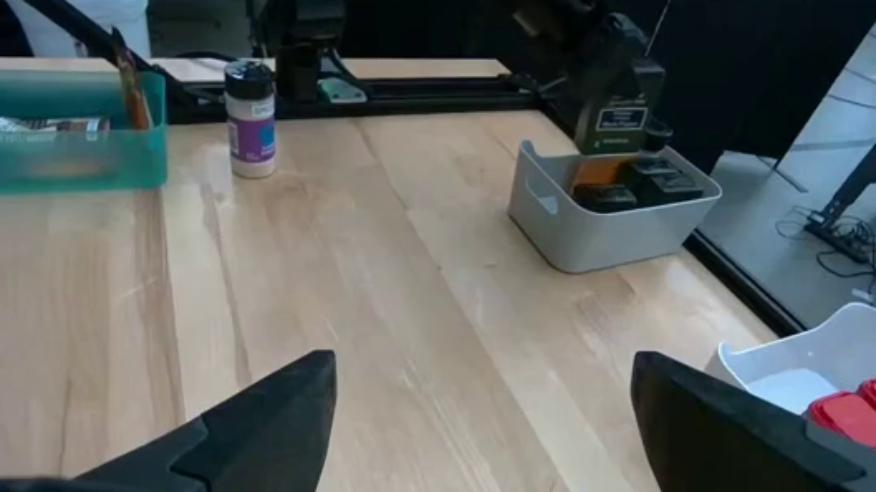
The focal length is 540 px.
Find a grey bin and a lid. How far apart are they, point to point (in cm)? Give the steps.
Grey bin: at (587, 241), depth ~ 51.6 cm
Lid: at (249, 75), depth ~ 51.8 cm
Gap in the image plane ~ 36.4 cm
Depth gap = 51.8 - 51.6 = 0.2 cm
Straight-line distance = sqrt(gap in the image plane**2 + depth gap**2) = sqrt(36.4**2 + 0.2**2) = 36.4 cm
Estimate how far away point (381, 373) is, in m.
0.42
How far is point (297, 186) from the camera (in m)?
0.58
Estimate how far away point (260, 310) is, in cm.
44.7
